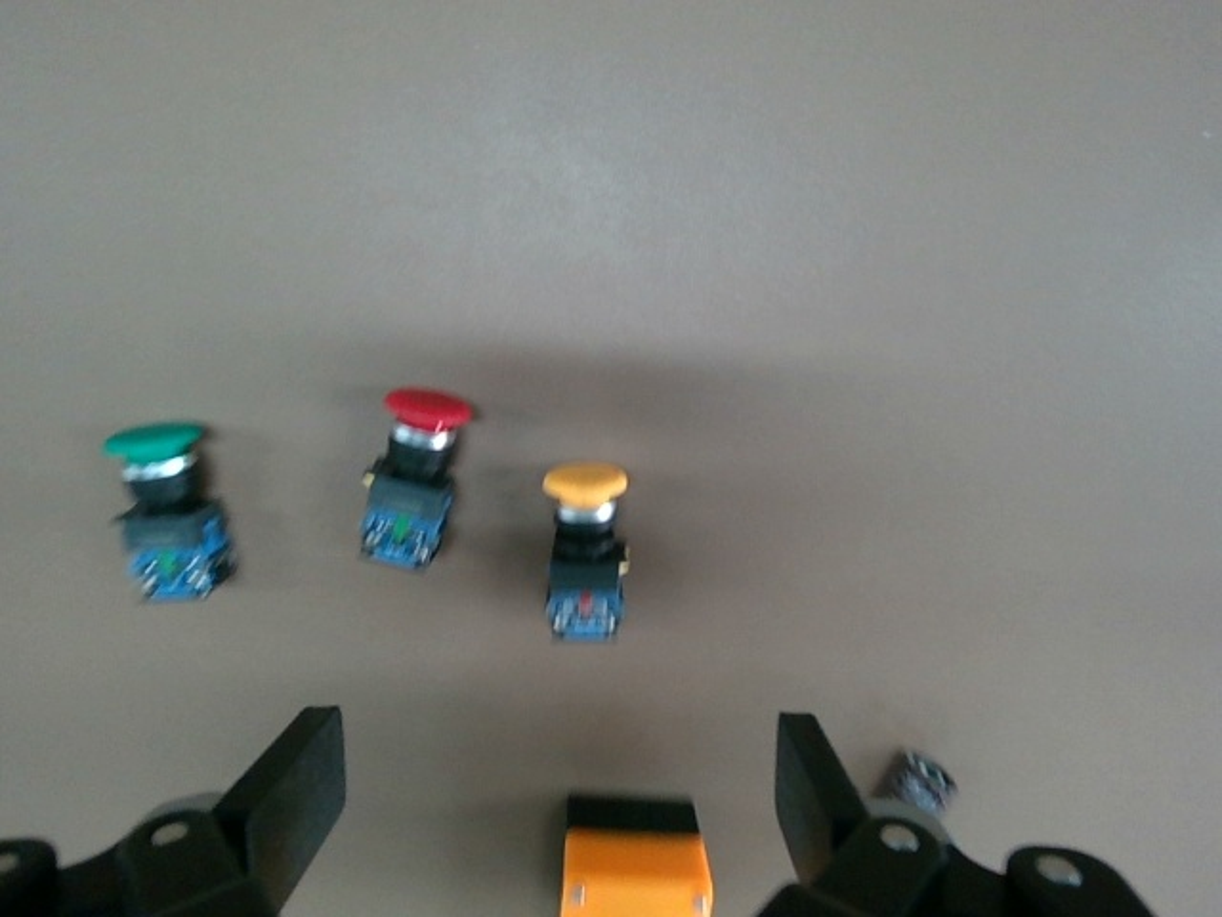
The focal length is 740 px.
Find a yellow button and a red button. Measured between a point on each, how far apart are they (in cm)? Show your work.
Yellow button: pixel (583, 486), depth ≈ 33.3 cm
Red button: pixel (434, 411), depth ≈ 32.2 cm
Offset across the image ≈ 7.2 cm
Depth offset = 33.3 − 32.2 = 1.1 cm
Distance = √(offset across the image² + depth offset²) = √(7.2² + 1.1²) = 7.3 cm
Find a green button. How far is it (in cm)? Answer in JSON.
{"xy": [149, 444], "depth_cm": 32.1}
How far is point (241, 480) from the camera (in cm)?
35.5
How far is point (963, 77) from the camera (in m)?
0.32
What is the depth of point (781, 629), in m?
0.39
